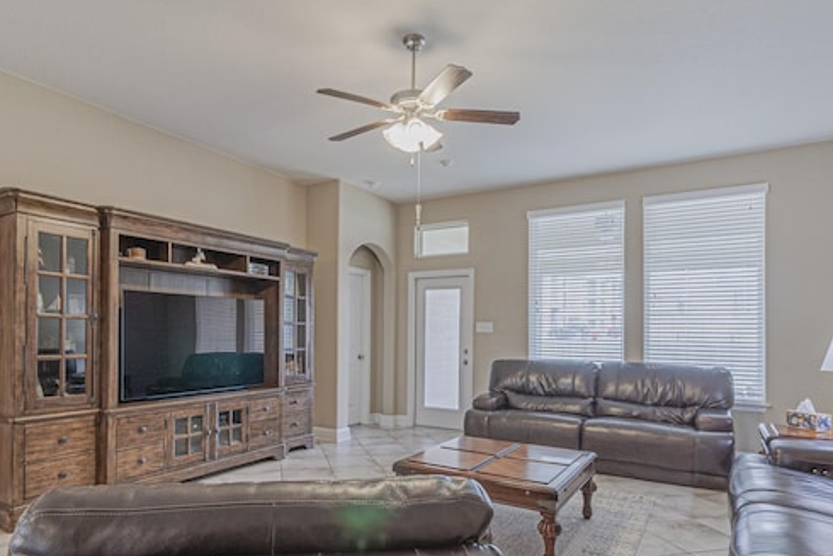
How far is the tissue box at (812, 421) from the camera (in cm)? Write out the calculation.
Edge pixels: (786, 419), (832, 423)
Real size ≈ 33.5 cm
Size in the image = √((832 − 786)² + (423 − 419)²) = 46 px
Focal length ≈ 520 px
Depth = focal length × real size ÷ size in the image = 520 × 33.5 ÷ 46 = 378.7 cm
